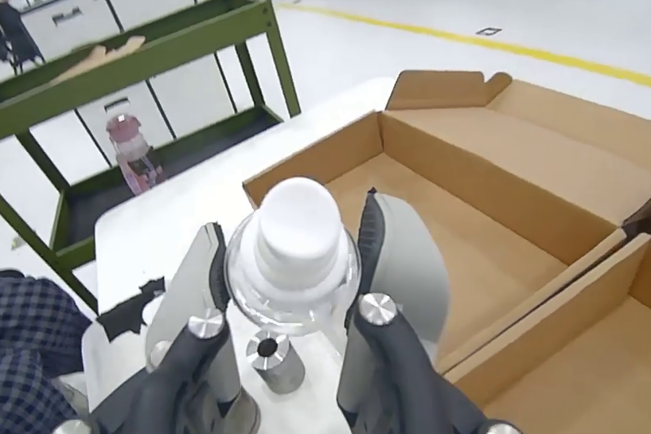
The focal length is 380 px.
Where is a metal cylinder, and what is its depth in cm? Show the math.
Location: (273, 356)
Edge pixels: (258, 332), (292, 391)
Span in pixels = √((292 - 258)² + (391 - 332)²) = 68 px
Real span ≈ 6.0 cm
Distance from the camera = focal length × real span / span in pixels = 380 × 6.0 / 68 = 33.5 cm
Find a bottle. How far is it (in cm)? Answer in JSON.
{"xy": [290, 257], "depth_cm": 9.0}
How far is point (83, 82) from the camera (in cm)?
67.8
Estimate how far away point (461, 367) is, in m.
0.242
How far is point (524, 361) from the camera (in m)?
0.270
